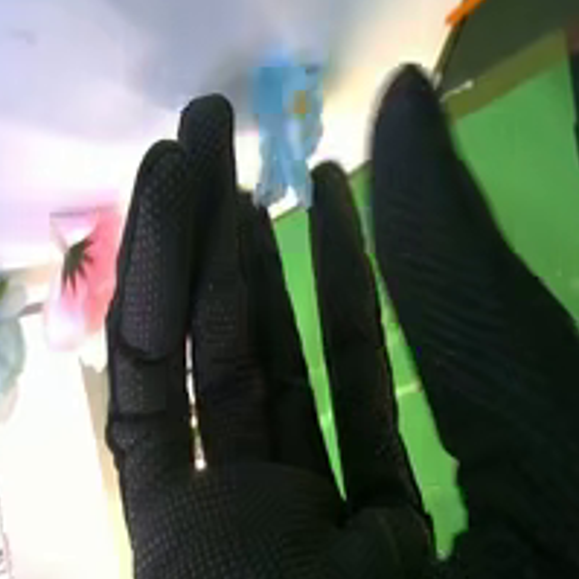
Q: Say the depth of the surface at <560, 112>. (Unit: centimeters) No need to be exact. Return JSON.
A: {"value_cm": 38}
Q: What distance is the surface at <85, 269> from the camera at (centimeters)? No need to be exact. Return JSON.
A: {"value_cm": 15}
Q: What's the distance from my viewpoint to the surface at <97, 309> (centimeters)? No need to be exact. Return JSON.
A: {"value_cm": 16}
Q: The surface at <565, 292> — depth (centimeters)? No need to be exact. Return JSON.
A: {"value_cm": 40}
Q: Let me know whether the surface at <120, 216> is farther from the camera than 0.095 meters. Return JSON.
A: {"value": true}
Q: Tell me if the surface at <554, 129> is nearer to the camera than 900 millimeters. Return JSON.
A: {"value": true}
